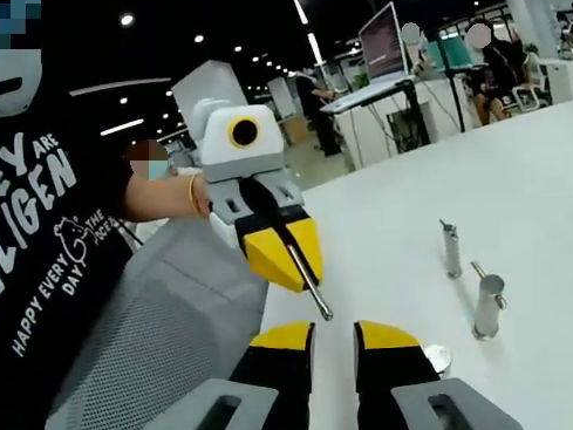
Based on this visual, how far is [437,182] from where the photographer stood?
1.243ft

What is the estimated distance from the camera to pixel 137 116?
4.100 meters

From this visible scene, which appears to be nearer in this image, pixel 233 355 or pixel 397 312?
pixel 397 312

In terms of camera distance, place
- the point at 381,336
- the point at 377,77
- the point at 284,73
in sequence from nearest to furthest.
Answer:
1. the point at 381,336
2. the point at 377,77
3. the point at 284,73

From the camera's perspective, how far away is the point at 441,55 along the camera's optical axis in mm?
1224

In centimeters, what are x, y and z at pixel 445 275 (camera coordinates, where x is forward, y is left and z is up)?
(21.8, -16.6, -6.6)

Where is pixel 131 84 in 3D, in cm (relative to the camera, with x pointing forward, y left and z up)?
(322.3, 274.2, 216.4)

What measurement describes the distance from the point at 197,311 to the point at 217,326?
3.4 centimetres

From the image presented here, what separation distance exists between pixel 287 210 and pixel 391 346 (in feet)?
0.396

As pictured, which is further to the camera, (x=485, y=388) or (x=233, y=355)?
(x=233, y=355)

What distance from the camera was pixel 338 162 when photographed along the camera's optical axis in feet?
10.718

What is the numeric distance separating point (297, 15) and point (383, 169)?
4.463 metres

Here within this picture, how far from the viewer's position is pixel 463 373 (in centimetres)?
12.6

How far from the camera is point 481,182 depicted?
31.1cm

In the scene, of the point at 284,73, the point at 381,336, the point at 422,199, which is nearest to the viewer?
the point at 381,336

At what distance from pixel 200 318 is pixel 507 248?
1.275ft

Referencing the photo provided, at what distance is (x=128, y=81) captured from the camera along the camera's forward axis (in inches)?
120.47

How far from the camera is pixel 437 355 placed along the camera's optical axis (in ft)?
0.349

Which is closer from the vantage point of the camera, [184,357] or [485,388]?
[485,388]

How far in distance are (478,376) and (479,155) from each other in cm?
43.8

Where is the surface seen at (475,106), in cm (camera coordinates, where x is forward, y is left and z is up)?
(161.1, -167.0, 100.7)

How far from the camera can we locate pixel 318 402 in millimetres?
170

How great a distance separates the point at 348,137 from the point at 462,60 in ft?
3.730
